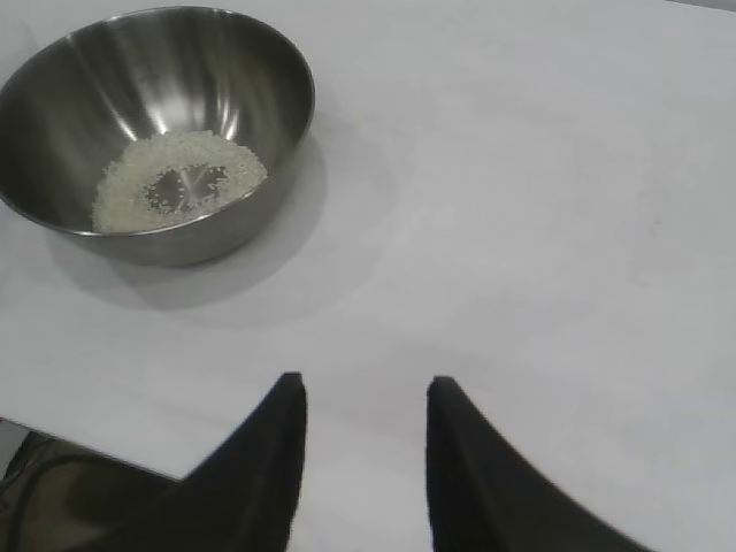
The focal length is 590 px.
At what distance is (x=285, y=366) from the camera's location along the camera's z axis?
0.345 m

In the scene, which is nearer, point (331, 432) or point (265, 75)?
point (331, 432)

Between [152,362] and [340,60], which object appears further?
[340,60]

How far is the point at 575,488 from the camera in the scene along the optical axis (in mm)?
305

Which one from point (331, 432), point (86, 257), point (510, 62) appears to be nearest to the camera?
point (331, 432)

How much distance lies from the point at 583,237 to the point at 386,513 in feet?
0.719

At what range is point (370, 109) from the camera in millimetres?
474

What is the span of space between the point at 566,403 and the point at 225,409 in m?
0.190

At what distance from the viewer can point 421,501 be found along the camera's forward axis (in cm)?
30.2

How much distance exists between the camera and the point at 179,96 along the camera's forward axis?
1.491 feet

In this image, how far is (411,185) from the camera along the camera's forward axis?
42.5 cm

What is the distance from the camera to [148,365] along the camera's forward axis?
1.138ft

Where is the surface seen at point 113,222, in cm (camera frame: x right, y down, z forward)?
(-17.4, -2.8, 40.0)

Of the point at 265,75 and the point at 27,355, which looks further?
the point at 265,75

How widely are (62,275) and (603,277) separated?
347 mm

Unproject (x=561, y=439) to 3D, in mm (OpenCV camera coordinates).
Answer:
(102, 95, 319)

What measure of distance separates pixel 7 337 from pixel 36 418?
60 millimetres

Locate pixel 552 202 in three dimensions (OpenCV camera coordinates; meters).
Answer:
(0.126, -0.042, 0.414)

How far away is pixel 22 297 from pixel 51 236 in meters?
0.049

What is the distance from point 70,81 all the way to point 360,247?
0.235m

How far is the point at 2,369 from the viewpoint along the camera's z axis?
13.65 inches

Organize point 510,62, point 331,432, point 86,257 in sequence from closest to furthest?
point 331,432, point 86,257, point 510,62

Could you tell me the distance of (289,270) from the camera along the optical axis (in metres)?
0.384
